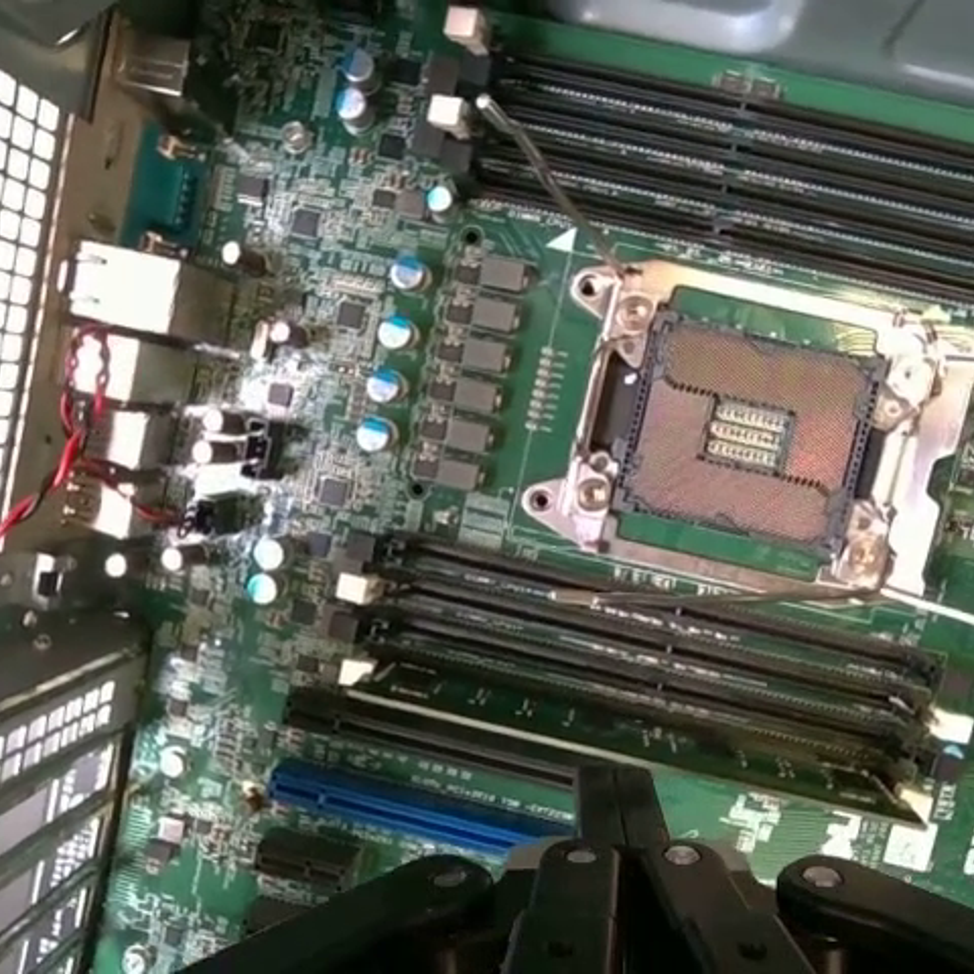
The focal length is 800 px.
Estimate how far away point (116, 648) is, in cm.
20.5
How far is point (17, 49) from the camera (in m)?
0.15
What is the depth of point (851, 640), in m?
0.20
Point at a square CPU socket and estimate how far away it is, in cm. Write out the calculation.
Pixel: (751, 427)
Opposite edges: (638, 410), (862, 458)
Span in pixels = sqrt((862 - 638)**2 + (458 - 410)**2) = 229 px
Physical span ~ 5.8 cm
Depth = focal length * physical span / span in pixels = 800 * 5.8 / 229 = 20.3 cm
